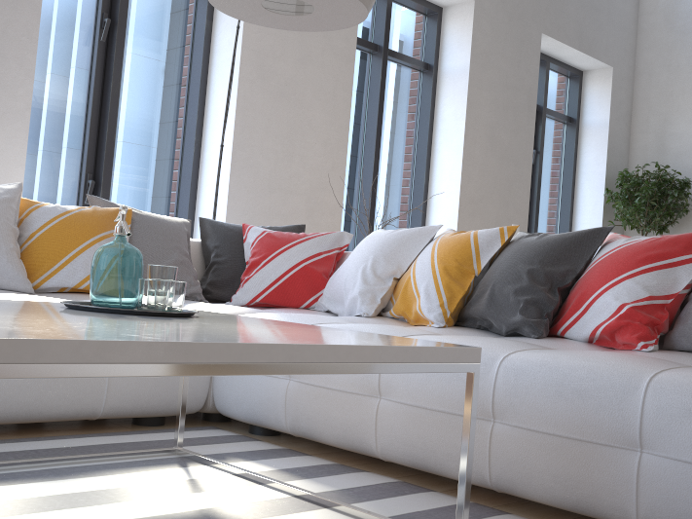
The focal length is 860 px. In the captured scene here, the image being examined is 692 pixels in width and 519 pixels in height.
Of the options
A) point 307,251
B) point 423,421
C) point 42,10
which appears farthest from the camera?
point 42,10

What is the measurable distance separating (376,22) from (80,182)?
2.89 m

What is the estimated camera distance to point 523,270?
297cm

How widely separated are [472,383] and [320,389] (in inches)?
38.1

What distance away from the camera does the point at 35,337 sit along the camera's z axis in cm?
118

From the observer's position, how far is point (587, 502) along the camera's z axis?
2053 mm

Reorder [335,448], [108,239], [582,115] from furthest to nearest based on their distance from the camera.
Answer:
[582,115] > [108,239] > [335,448]

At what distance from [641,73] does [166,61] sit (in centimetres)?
543

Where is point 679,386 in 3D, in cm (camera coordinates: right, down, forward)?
(75, 28, 193)

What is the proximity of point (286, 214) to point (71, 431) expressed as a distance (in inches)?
120

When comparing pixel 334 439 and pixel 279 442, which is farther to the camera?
pixel 279 442

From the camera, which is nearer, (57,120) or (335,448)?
(335,448)

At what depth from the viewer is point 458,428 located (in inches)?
91.6

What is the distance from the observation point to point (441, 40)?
7308mm

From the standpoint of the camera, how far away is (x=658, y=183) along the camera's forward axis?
819 centimetres

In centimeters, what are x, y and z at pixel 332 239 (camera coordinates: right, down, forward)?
(-6, -10, 404)

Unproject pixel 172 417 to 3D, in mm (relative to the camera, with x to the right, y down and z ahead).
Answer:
(-664, 605, 3330)

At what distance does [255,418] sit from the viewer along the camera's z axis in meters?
2.97

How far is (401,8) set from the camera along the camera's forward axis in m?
7.15

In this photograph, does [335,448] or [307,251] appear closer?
[335,448]

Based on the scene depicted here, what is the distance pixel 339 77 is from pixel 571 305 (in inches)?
142

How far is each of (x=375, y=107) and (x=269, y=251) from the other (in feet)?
10.5

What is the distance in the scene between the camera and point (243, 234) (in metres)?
4.11
